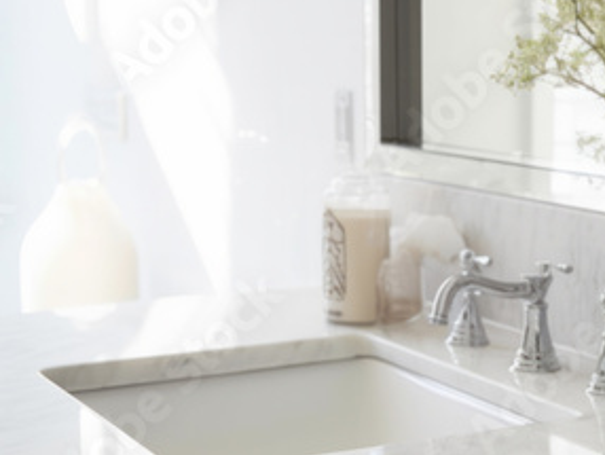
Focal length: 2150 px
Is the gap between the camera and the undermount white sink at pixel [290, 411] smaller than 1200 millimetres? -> No.
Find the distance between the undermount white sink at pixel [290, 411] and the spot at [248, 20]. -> Around 89.0 centimetres, point to point.
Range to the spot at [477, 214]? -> It's roughly 233.2 centimetres from the lens.
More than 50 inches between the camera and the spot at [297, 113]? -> Yes.
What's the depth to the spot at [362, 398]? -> The camera is 222.1 centimetres from the spot at [362, 398].
